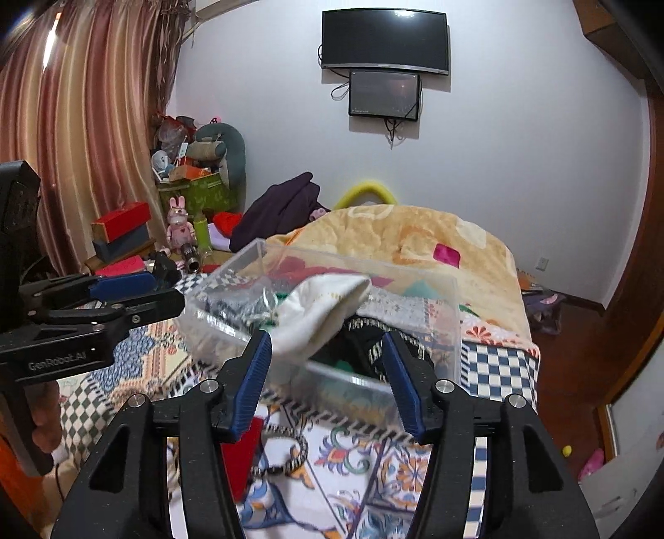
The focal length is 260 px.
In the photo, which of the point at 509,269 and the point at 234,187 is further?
the point at 234,187

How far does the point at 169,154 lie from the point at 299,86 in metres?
1.084

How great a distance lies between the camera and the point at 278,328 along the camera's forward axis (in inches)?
6.66

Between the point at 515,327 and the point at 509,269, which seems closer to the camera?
the point at 515,327

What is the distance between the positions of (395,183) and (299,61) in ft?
3.328

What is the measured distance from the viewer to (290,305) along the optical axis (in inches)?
9.33

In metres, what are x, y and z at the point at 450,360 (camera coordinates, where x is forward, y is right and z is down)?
(0.177, 0.099, 0.067)

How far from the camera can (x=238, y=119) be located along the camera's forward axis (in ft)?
5.000

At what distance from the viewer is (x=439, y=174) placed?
1315 mm

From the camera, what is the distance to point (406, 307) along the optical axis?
294 millimetres

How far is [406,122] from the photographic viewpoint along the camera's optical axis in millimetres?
1225

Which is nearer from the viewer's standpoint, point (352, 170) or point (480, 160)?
point (480, 160)

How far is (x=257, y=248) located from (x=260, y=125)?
5.171ft

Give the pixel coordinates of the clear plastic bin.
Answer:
(452, 314)

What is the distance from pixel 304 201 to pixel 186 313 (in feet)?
2.600

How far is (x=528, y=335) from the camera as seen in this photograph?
454 millimetres

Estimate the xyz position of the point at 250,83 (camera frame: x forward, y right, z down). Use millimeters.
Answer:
(1357, -511, -1327)

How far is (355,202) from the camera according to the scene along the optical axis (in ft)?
5.147
